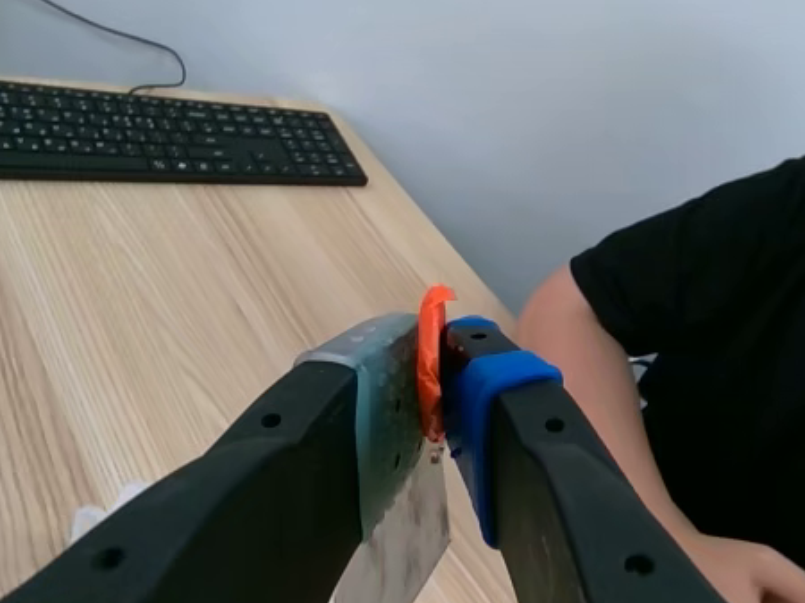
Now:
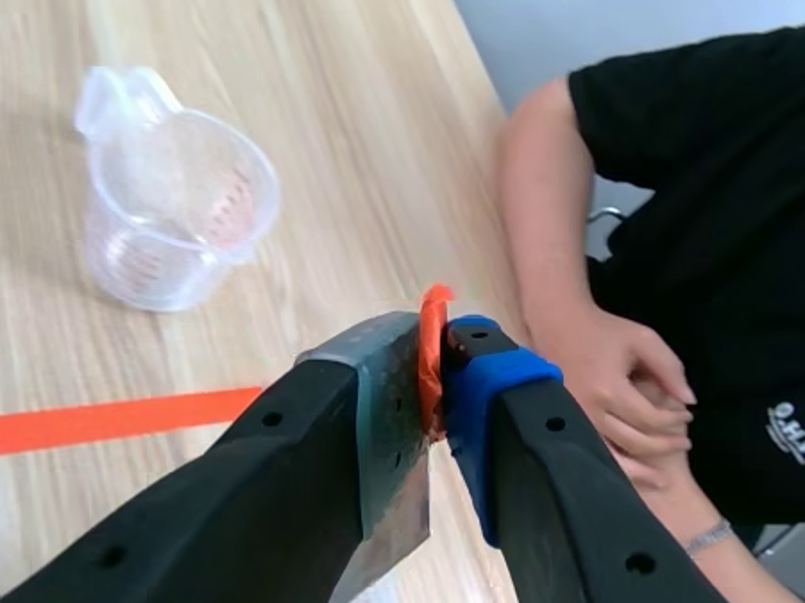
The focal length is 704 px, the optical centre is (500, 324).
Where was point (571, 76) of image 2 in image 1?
[572, 262]
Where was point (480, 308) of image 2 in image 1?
hidden
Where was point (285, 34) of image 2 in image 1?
[268, 322]
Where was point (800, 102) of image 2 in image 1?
out of view
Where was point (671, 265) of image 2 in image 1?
[743, 435]
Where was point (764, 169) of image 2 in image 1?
out of view
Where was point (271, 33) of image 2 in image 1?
[253, 327]
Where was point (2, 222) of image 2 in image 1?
out of view
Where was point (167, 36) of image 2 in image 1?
[147, 381]
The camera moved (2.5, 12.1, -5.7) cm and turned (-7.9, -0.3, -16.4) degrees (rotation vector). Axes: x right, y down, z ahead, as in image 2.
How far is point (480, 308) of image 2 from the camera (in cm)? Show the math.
In image 1: hidden, so can't triangulate
Estimated depth ≈ 57.3 cm
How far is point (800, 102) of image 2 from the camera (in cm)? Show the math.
In image 1: out of view, so can't triangulate
Estimated depth ≈ 57.5 cm
